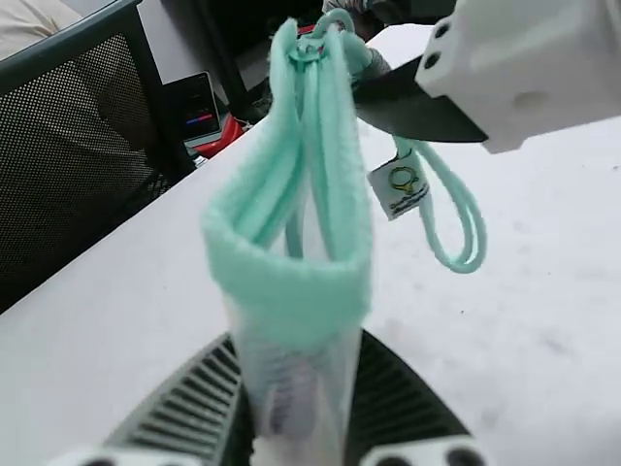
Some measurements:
nearer the camera, pixel (81,419) or pixel (32,174): pixel (81,419)
nearer the camera, pixel (46,270) or pixel (500,184): pixel (500,184)
nearer the camera, pixel (521,264) or pixel (562,92): pixel (562,92)
estimated depth of pixel (510,196) (cm): 32.5
3D dist pixel (81,419) to pixel (500,184) (cm): 35.9
pixel (510,196)–pixel (562,92) distance (cm): 22.7
